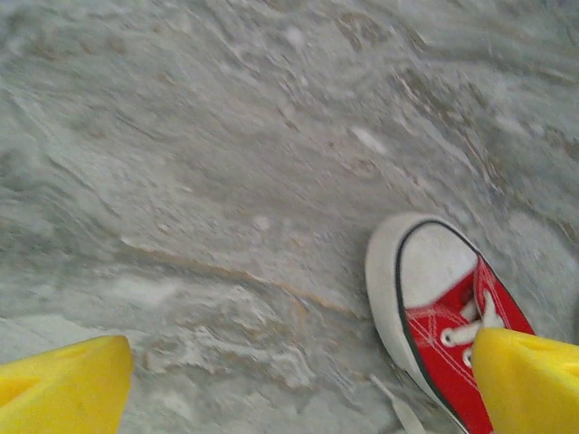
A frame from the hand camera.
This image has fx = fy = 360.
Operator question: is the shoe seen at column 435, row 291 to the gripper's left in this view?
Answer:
no
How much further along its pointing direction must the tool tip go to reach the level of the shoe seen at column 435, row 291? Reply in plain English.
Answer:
Projected onto the approach axis, the distance from the fingertips to the shoe seen at column 435, row 291 comes to 99 mm.
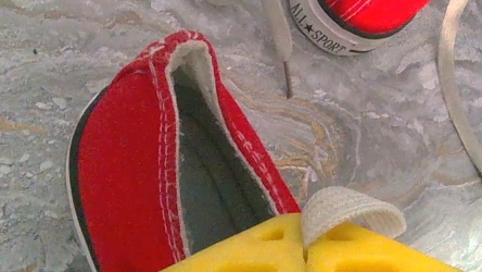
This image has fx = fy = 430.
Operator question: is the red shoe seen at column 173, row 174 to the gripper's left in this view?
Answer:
yes
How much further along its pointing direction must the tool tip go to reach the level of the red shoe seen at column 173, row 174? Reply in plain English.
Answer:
Projected onto the approach axis, the distance from the fingertips to the red shoe seen at column 173, row 174 comes to 23 mm.
